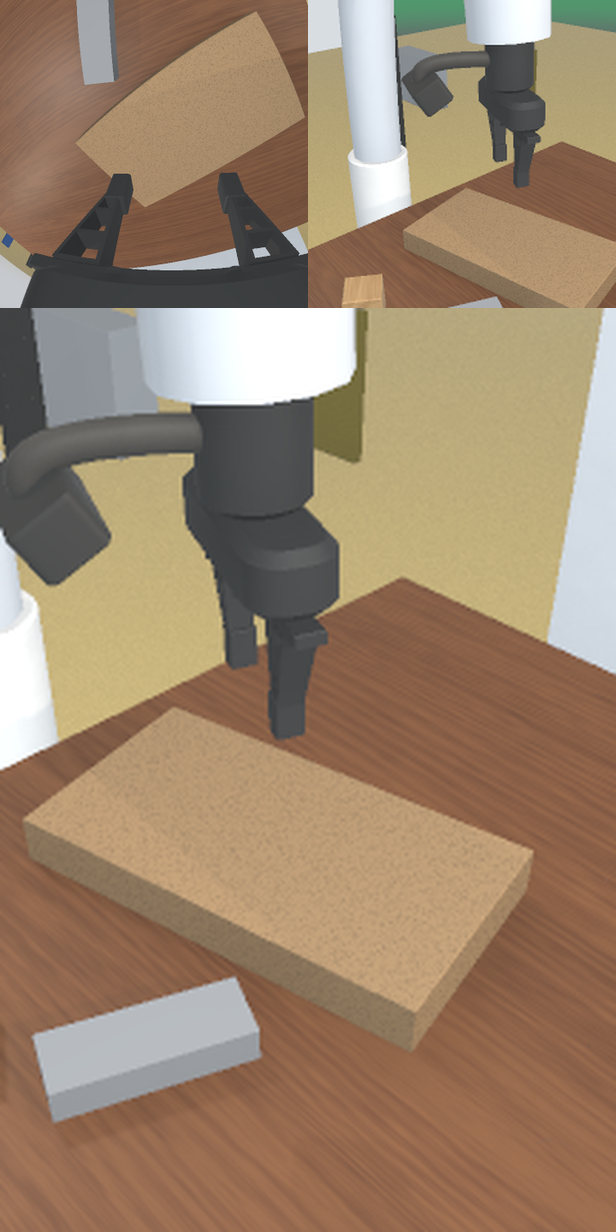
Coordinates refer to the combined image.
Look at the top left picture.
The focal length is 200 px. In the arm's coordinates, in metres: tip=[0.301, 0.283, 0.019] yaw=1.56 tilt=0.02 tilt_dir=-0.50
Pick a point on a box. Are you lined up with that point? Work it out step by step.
Box: at (196, 112)
Going straight down, the gripper lands at: (176, 117)
Offset right in the image ≈ 0.019 m
Offset up in the image ≈ 0.005 m
Image right, in the arm's axes = (cos(yaw), sin(yaw)) = (cos(1.56), sin(1.56)) = (0.011, 1.000)
Image up, in the arm's axes = (-sin(yaw), cos(yaw)) = (-1.000, 0.011)
Move = offset right × image right + offset up × image up = 0.019 × (0.011, 1.000) + 0.005 × (-1.000, 0.011) = (-0.005, 0.019) m
Goal = tip + move = (0.301, 0.283) + (-0.005, 0.019) = (0.296, 0.302) m
Length of the move = √((-0.005)² + 0.019²) = 0.01965 m
Lined up (within 0.02 m)? 0.01965 < 0.02, so yes
